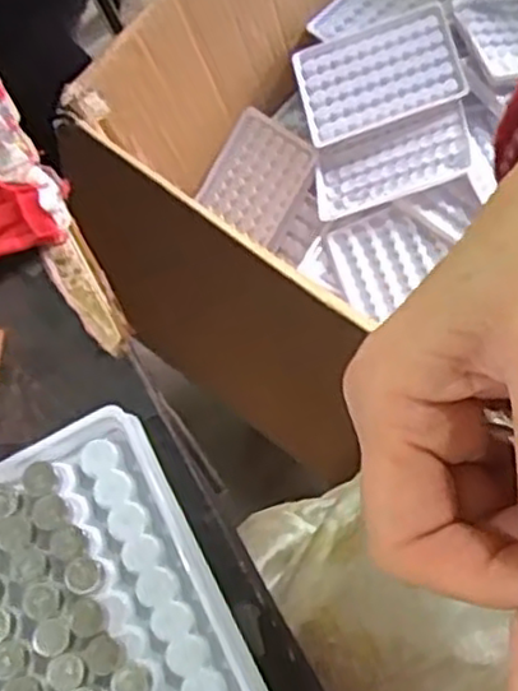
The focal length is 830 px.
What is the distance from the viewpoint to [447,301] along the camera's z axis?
19.3 cm

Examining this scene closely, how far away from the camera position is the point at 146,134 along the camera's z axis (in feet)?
2.256

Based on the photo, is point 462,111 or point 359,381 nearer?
point 359,381

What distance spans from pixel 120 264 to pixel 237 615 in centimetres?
45.7

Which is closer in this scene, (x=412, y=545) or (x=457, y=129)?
(x=412, y=545)

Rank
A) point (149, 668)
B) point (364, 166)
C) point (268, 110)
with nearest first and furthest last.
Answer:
point (149, 668), point (364, 166), point (268, 110)

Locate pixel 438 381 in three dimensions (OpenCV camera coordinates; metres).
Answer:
(0.041, 0.008, 0.189)

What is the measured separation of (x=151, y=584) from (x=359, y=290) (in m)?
0.446

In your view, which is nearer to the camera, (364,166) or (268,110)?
(364,166)

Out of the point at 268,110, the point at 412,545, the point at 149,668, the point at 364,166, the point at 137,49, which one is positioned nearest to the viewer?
the point at 412,545

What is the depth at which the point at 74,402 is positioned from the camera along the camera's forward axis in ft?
0.997

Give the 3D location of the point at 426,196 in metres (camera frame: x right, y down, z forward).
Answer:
(0.135, -0.115, 0.676)

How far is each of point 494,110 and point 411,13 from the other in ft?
0.413

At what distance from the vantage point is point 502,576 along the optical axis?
17.8cm

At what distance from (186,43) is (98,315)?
1.380 feet

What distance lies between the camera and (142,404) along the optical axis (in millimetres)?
297

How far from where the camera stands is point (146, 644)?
0.250m

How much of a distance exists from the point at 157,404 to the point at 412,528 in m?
0.128

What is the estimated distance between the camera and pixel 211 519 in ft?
0.909

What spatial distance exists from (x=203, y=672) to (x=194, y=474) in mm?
69

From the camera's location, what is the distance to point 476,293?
188 mm

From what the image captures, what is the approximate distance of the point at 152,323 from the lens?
700mm

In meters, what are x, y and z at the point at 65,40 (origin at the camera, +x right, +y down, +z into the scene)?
(-0.152, -0.244, 0.773)
